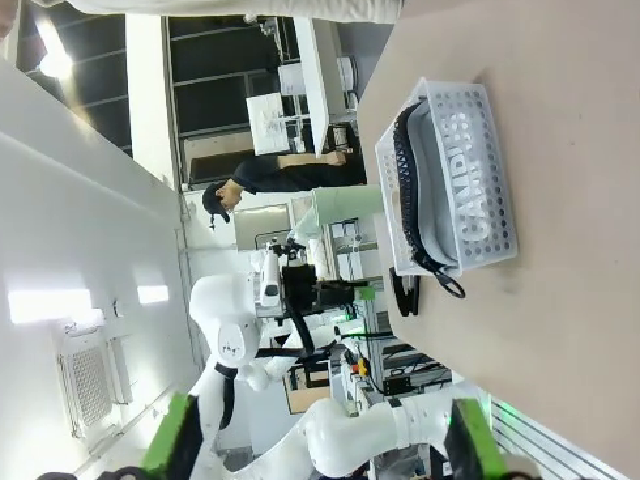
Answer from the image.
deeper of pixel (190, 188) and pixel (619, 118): pixel (190, 188)
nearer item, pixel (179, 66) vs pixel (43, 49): pixel (43, 49)
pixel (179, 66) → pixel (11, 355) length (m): 4.15
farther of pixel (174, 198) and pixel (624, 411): pixel (174, 198)
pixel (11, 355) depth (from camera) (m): 2.59
